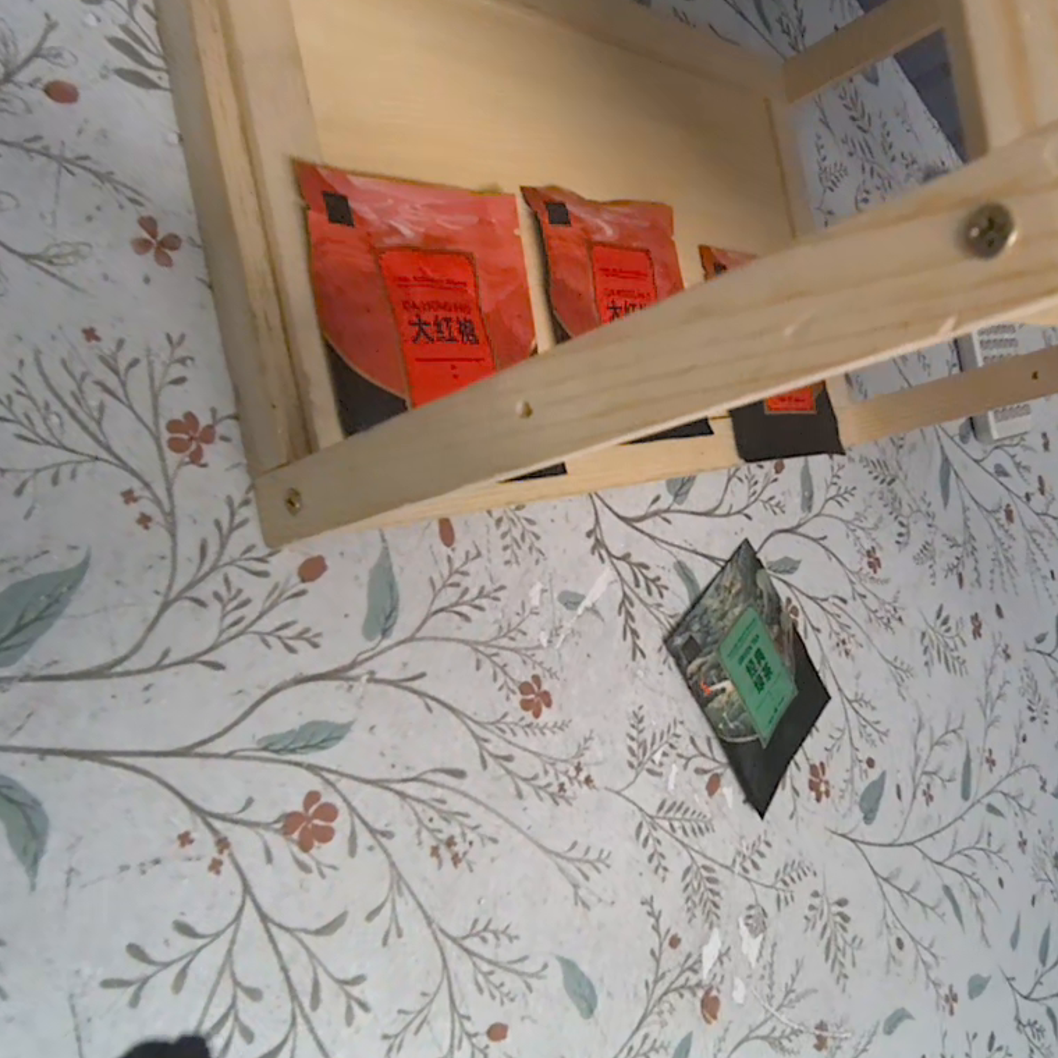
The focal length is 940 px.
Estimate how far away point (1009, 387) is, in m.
0.42
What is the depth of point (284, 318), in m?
0.25
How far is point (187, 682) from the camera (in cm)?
24.3
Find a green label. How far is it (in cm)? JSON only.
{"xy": [752, 663], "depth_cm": 41.2}
